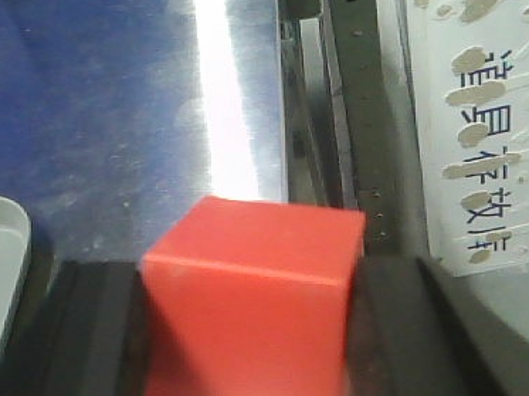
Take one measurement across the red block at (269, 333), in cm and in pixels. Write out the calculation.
Physical size ≈ 3.1 cm
Endpoints: (151, 321), (343, 341)
Apparent size = sqrt((343 - 151)^2 + (341 - 321)^2) = 193 px
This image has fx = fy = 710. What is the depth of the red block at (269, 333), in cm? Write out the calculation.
Depth = focal length * physical size / apparent size = 710 * 3.1 / 193 = 11.4 cm
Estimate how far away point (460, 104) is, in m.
0.903
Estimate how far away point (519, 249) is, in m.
1.130
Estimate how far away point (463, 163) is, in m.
0.982
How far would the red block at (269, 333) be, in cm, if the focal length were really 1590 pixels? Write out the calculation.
Depth = focal length * physical size / apparent size = 1590 * 3.1 / 193 = 25.5 cm
